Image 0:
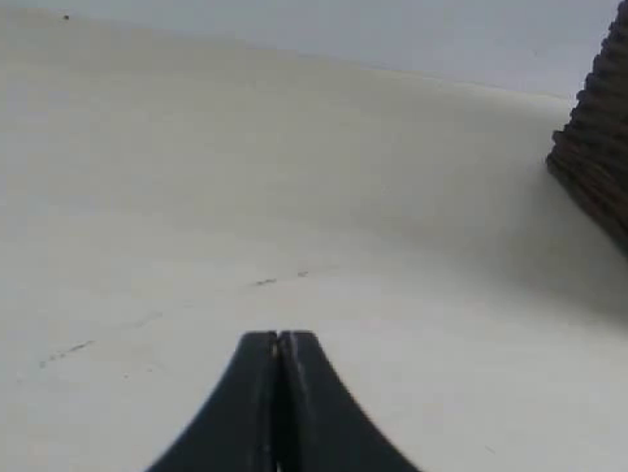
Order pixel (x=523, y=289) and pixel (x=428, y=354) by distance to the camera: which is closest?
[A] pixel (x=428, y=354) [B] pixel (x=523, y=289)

A

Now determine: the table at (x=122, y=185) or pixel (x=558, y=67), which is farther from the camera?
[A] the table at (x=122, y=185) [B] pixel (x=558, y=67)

B

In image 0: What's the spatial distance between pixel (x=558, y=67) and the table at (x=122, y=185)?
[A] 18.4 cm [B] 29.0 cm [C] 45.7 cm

C

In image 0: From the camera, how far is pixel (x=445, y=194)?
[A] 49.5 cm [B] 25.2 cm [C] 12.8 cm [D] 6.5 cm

A

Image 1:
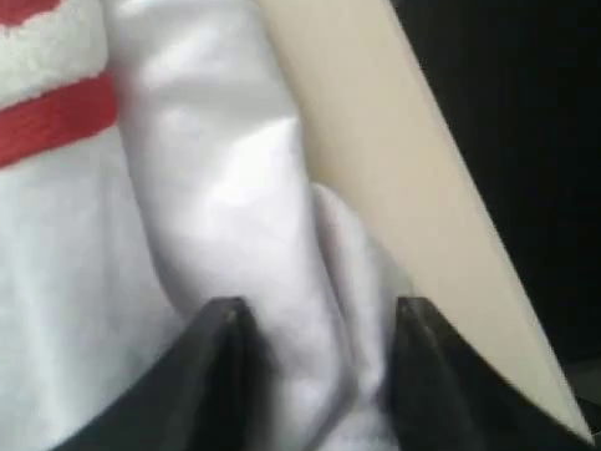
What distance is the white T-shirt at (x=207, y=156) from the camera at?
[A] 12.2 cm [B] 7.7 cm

A

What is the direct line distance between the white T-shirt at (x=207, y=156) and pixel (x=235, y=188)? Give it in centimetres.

0.9 cm

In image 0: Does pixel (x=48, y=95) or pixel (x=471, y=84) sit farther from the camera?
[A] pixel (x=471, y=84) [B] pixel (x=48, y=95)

A

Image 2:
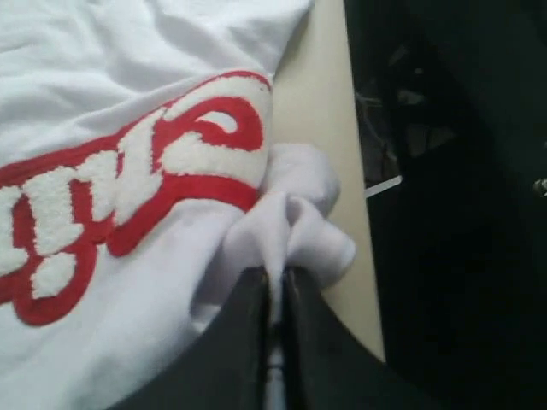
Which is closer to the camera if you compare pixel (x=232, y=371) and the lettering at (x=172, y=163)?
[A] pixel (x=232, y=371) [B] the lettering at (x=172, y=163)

A

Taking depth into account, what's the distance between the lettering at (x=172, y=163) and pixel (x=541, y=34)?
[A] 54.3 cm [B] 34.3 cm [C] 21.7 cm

B

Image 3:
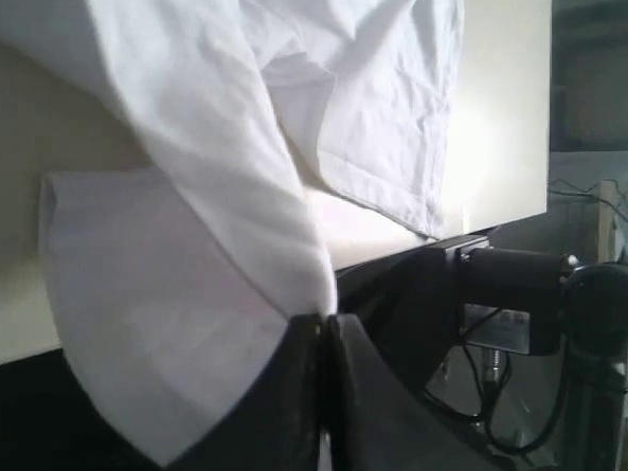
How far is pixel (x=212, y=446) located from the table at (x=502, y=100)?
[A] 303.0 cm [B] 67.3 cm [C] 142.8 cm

B

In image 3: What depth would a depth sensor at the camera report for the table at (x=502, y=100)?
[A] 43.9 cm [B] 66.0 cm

B

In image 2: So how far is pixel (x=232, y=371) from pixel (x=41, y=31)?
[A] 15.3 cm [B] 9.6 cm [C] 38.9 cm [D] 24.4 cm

D

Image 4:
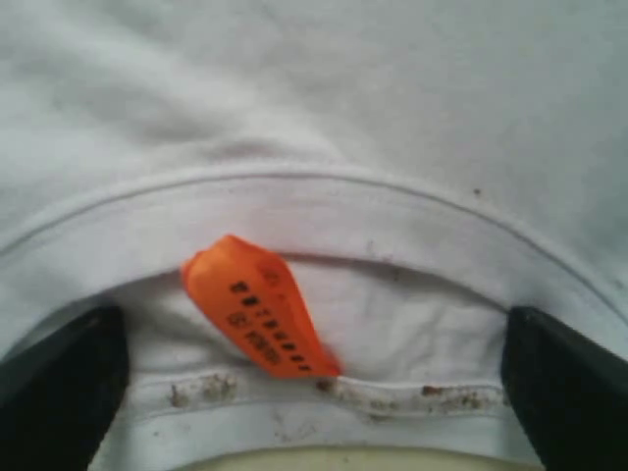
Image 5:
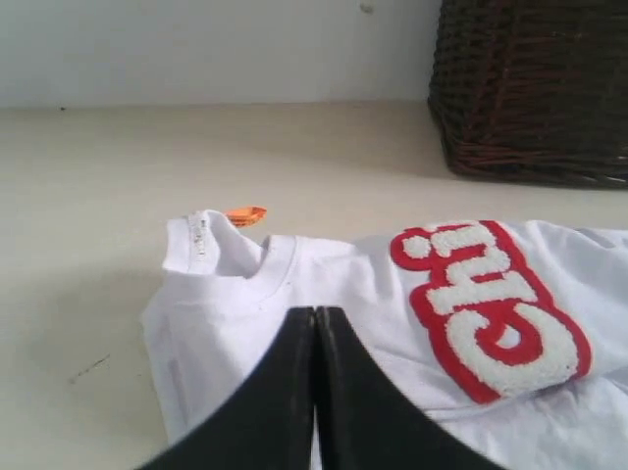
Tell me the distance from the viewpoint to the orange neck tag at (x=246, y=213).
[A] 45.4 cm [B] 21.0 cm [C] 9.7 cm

A

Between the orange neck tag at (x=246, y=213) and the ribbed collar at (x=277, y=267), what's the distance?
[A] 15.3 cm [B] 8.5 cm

A

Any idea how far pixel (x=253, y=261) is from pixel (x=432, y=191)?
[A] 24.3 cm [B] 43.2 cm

A

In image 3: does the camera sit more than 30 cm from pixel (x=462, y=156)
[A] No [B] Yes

B

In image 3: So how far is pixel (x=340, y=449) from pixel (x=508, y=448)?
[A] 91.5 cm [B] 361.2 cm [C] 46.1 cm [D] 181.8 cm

C

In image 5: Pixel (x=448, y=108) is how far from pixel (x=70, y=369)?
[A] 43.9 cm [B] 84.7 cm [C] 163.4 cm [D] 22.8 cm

A

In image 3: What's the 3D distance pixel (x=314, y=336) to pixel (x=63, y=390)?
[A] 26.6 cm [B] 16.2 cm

B

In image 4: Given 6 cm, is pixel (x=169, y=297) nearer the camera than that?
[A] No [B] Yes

A

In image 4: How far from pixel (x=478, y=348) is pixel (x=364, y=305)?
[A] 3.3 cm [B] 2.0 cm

A

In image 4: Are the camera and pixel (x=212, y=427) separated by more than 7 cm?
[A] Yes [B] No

A

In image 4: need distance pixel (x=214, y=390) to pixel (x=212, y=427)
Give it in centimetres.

1.3 cm

